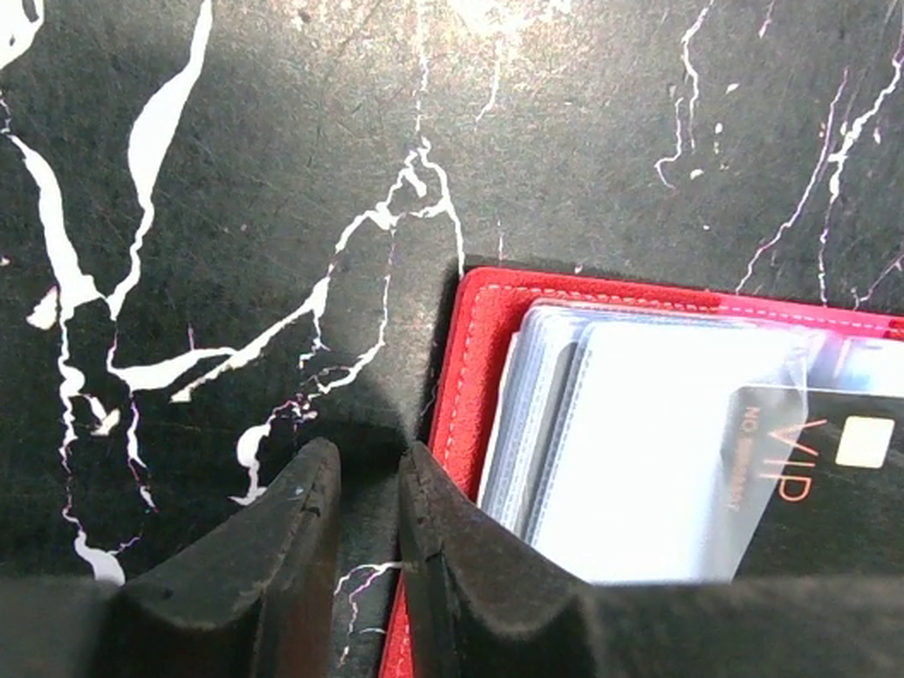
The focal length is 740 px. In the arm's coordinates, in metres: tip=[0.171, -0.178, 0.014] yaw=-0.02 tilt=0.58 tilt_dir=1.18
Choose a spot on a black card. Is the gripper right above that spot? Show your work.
Black card: at (898, 483)
Going straight down, the gripper lands at: (362, 451)
Offset right in the picture: about 0.106 m
Offset up in the picture: about -0.006 m
Picture right, in the arm's axes = (cos(yaw), sin(yaw)) = (cos(-0.02), sin(-0.02)) = (1.000, -0.020)
Picture up, in the arm's axes = (-sin(yaw), cos(yaw)) = (0.020, 1.000)
Move = offset right * picture right + offset up * picture up = 0.106 * (1.000, -0.020) + (-0.006) * (0.020, 1.000) = (0.106, -0.008) m
Target = tip + move = (0.171, -0.178) + (0.106, -0.008) = (0.277, -0.186) m
Length of the move = sqrt(0.106^2 + (-0.008)^2) = 0.106 m
Lined up (within 0.02 m)? 0.106 >= 0.02, so no
